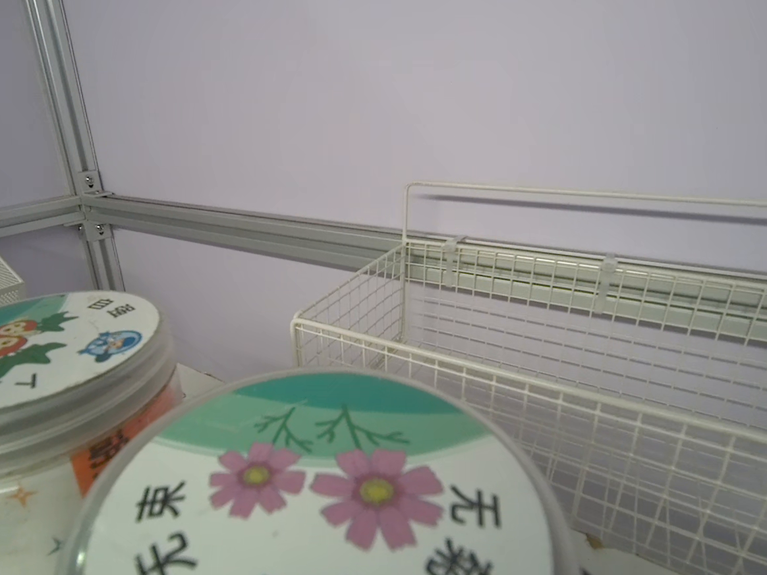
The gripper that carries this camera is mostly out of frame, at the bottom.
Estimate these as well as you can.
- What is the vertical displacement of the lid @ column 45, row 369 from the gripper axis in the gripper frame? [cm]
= up 2.2
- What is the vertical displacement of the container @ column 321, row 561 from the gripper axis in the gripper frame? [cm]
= up 2.7
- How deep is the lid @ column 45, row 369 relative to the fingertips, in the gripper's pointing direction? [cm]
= 4.0
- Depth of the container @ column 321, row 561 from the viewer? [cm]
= 6.8
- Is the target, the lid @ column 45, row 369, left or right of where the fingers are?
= left
